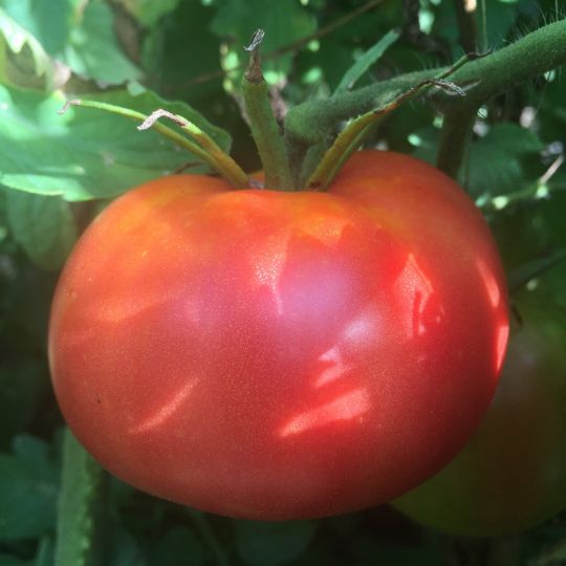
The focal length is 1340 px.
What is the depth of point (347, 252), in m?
0.263
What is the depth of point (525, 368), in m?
0.331
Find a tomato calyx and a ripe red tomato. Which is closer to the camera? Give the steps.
Tomato calyx: at (270, 133), depth ≈ 28.5 cm
Ripe red tomato: at (282, 338), depth ≈ 25.8 cm
Depths: 25.8 < 28.5
Closer to the camera: ripe red tomato
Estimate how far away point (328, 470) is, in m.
0.264
